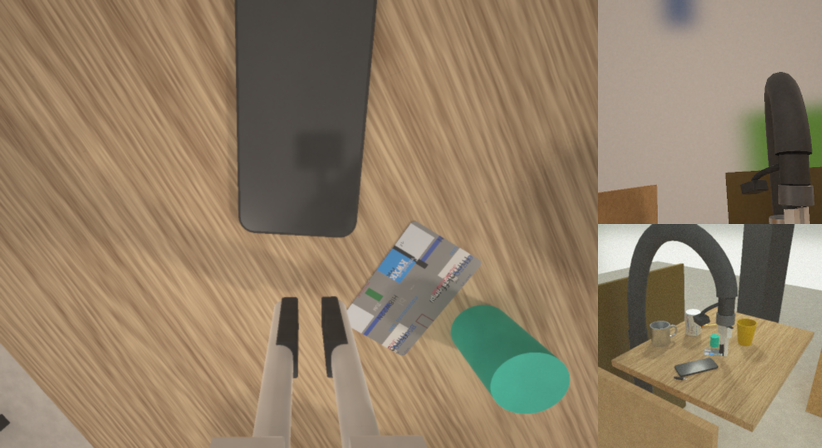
In terms of distance to the camera, between the card at (410, 288) and the phone at (301, 113) the larger belongs to the card.
The cylinder at (509, 360) is at a depth of 144 mm.
Measured from the camera, the spot at pixel (357, 442) is 84 mm away.
Looking at the spot at pixel (231, 203) and the spot at pixel (47, 363), the one further back is the spot at pixel (47, 363).
In the real scene, the cylinder at (509, 360) and the phone at (301, 113) are separated by 172 mm, point to point.
A string stretched from the spot at pixel (409, 128) to the card at (410, 288) would measure 102 mm.
